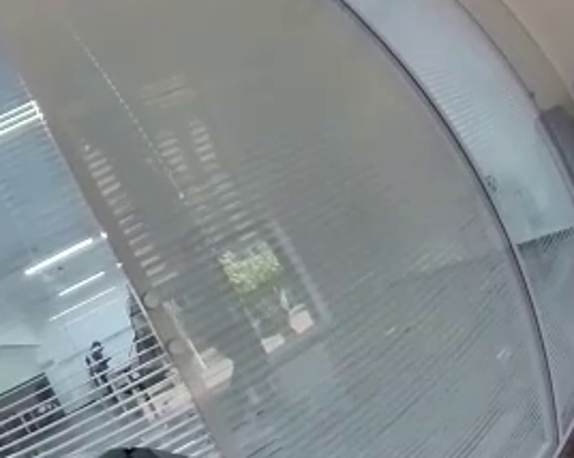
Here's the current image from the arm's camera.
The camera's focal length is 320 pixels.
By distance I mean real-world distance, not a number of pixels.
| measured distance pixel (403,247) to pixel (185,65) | 22.4 inches |
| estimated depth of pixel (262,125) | 25.9 inches |
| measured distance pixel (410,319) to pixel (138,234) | 21.4 inches |
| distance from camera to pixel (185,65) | 25.2 inches |
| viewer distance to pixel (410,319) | 26.3 inches |
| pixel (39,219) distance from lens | 16.9 inches |
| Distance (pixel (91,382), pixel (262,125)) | 22.3 inches |
